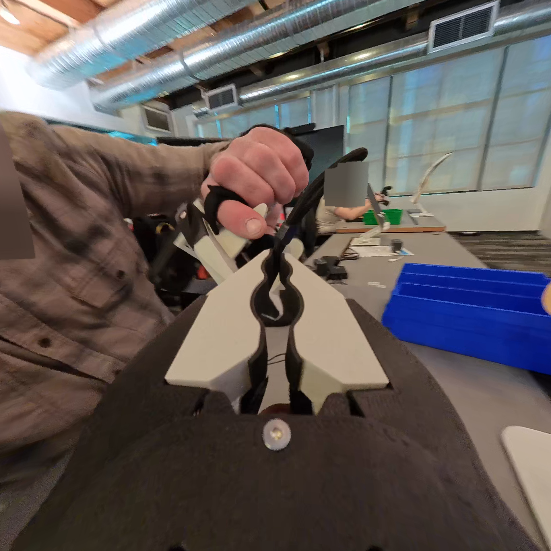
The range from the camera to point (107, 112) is 409.0 cm.
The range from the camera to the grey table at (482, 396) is 32.9 cm.
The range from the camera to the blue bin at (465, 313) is 37.1 cm.
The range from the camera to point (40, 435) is 24.8 cm.
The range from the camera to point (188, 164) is 41.4 cm.
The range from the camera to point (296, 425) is 5.1 cm.
